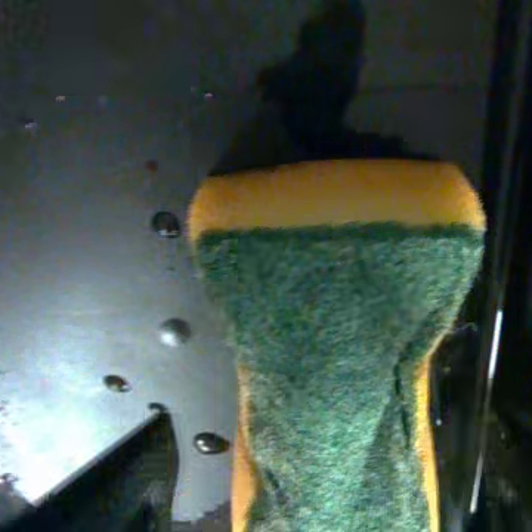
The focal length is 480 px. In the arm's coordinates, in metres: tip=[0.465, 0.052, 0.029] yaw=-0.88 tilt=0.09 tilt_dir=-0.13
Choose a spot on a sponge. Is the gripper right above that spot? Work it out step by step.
Sponge: pixel (333, 340)
Going straight down, the gripper lands at: (328, 427)
Offset right in the picture ≈ 0.002 m
Offset up in the picture ≈ 0.021 m
Picture right, in the arm's axes = (cos(yaw), sin(yaw)) = (cos(-0.88), sin(-0.88)) = (0.637, -0.771)
Picture up, in the arm's axes = (-sin(yaw), cos(yaw)) = (0.771, 0.637)
Move = offset right × picture right + offset up × picture up = 0.002 × (0.637, -0.771) + 0.021 × (0.771, 0.637) = (0.017, 0.012) m
Target = tip + move = (0.465, 0.052) + (0.017, 0.012) = (0.482, 0.064) m
Length of the move = √(0.017² + 0.012²) = 0.021 m
Lined up (within 0.02 m)? 0.021 ≥ 0.02, so no
